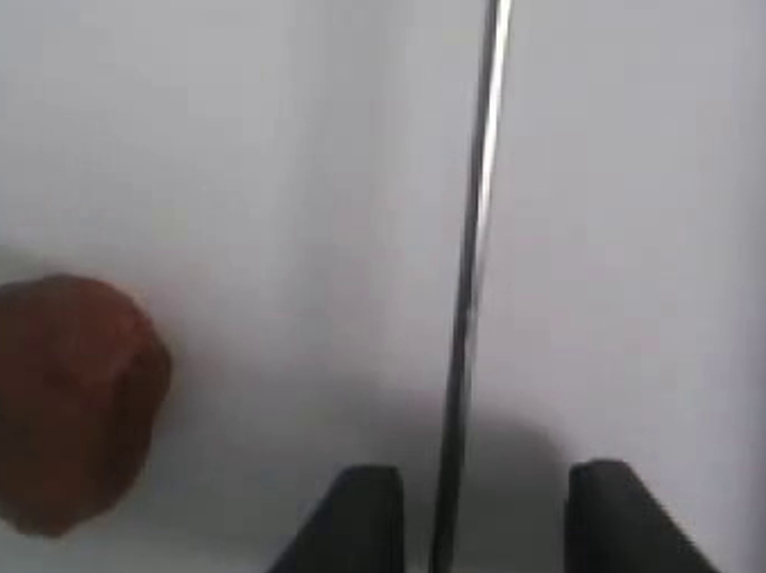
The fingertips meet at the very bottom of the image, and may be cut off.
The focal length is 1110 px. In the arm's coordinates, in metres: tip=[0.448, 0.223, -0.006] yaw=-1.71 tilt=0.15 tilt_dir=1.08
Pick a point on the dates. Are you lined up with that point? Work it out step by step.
Dates: at (53, 404)
Going straight down, the gripper lands at: (498, 507)
Offset right in the picture ≈ -0.045 m
Offset up in the picture ≈ 0.017 m
Picture right, in the arm's axes = (cos(yaw), sin(yaw)) = (cos(-1.71), sin(-1.71)) = (-0.139, -0.990)
Picture up, in the arm's axes = (-sin(yaw), cos(yaw)) = (0.990, -0.139)
Move = offset right · picture right + offset up · picture up = -0.045 · (-0.139, -0.990) + 0.017 · (0.990, -0.139) = (0.023, 0.042) m
Target = tip + move = (0.448, 0.223) + (0.023, 0.042) = (0.471, 0.265) m
Distance to move = √(0.023² + 0.042²) = 0.048 m
Lined up (within 0.02 m)? 0.048 ≥ 0.02, so no
